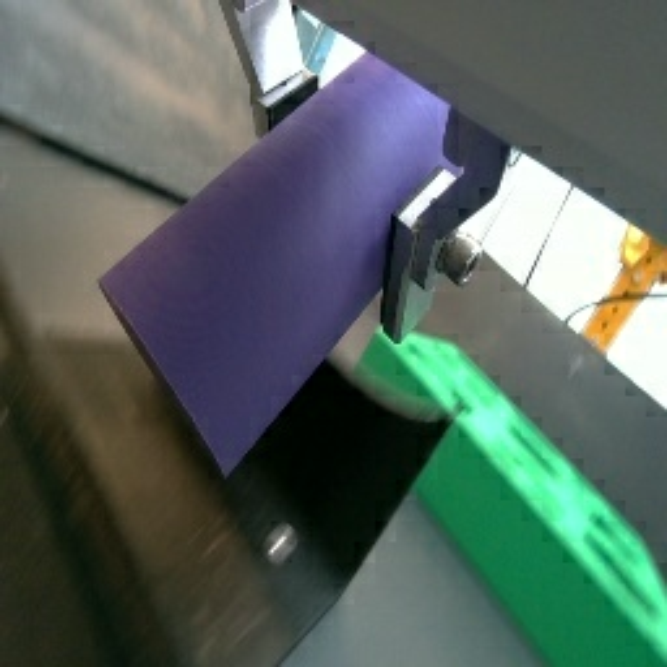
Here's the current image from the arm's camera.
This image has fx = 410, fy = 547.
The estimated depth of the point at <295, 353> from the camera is 11.1 centimetres.
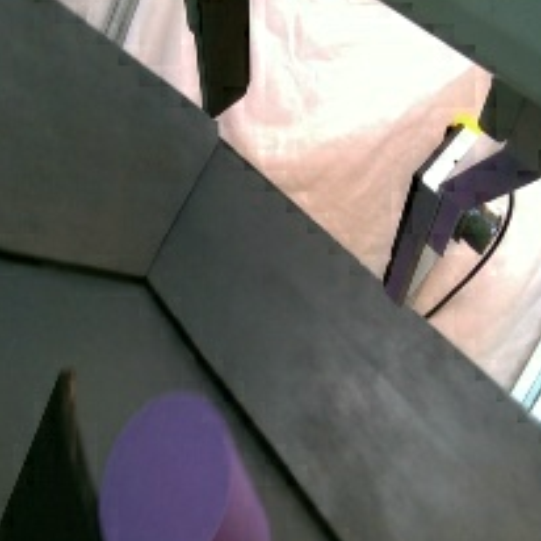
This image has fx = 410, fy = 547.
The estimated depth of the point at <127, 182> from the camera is 46.6 centimetres.
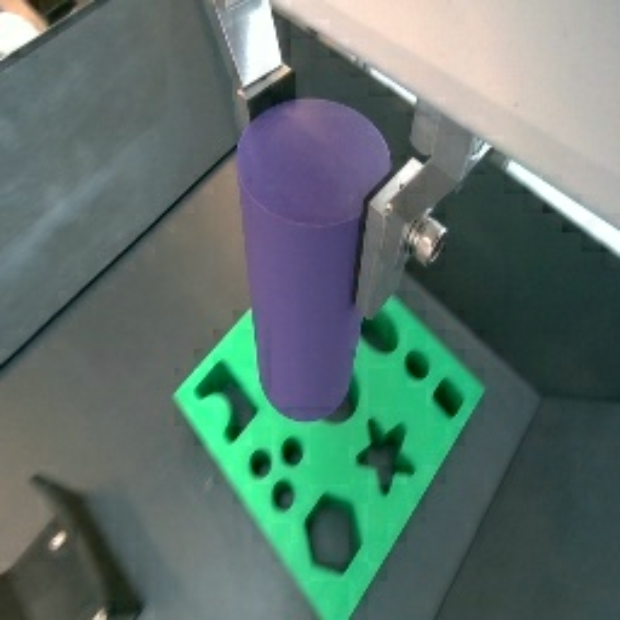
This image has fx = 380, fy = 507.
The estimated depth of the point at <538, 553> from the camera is 33.3 centimetres.
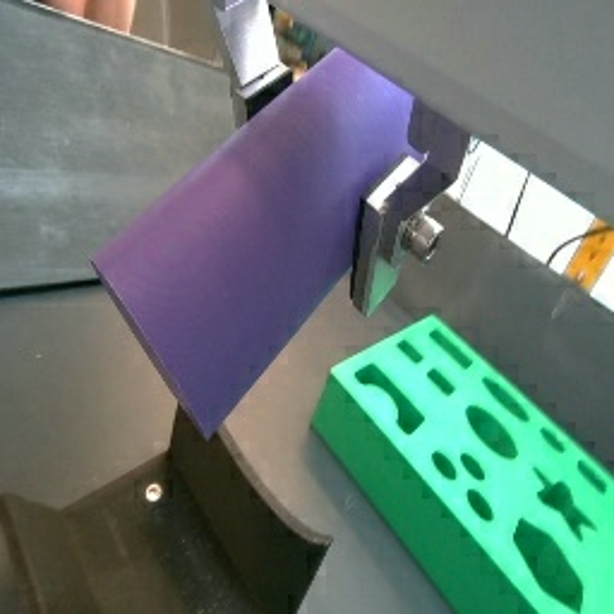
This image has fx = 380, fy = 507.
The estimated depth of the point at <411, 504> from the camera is 28.6 centimetres.
